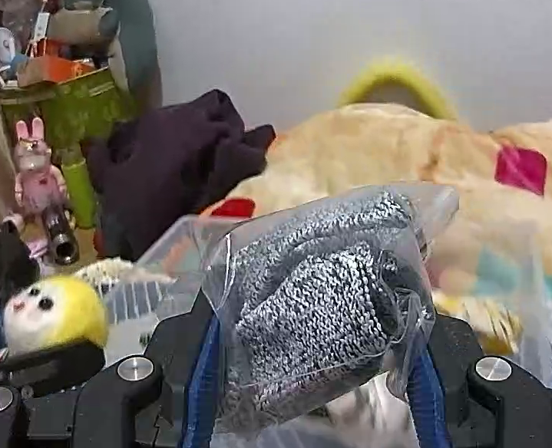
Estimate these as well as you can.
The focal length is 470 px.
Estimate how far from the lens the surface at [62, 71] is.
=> 1.444 m
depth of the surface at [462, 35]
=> 1.294 m
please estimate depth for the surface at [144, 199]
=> 0.744 m
